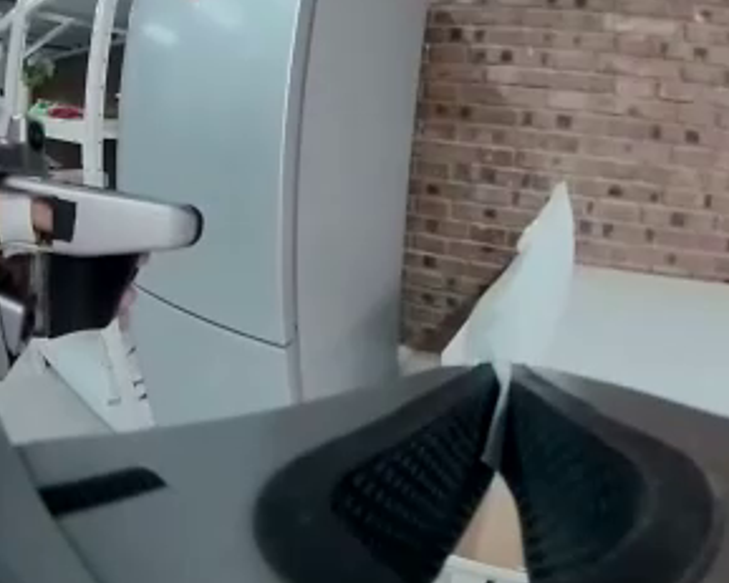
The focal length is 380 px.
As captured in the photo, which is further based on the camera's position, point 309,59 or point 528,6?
point 528,6

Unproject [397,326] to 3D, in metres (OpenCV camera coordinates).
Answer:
(0.103, 0.115, 1.274)

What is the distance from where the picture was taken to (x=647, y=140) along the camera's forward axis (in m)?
0.752

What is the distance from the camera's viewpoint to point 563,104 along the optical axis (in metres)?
0.835

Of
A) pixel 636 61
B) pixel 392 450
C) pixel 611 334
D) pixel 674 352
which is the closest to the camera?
pixel 392 450

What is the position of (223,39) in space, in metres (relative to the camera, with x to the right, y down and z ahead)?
(-0.275, -0.408, 0.588)

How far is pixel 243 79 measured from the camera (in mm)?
589

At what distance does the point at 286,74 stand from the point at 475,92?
638 millimetres

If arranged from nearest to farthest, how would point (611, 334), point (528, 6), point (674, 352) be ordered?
point (674, 352) → point (611, 334) → point (528, 6)

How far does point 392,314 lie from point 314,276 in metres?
0.474

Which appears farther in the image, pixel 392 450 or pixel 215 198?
pixel 215 198

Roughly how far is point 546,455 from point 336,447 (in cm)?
5.9

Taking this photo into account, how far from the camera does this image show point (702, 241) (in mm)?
765

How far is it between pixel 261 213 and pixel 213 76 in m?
0.256

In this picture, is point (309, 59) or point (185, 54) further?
point (185, 54)

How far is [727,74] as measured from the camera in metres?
0.566

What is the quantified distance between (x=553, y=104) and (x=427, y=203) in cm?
48.6

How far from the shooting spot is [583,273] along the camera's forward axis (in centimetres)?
90.6

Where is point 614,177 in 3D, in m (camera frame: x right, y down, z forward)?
(0.660, -0.282, 0.835)

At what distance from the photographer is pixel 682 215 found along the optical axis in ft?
2.532

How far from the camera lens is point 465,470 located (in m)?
0.115

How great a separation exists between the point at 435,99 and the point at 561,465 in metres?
1.120

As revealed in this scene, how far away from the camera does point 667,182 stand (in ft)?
2.504
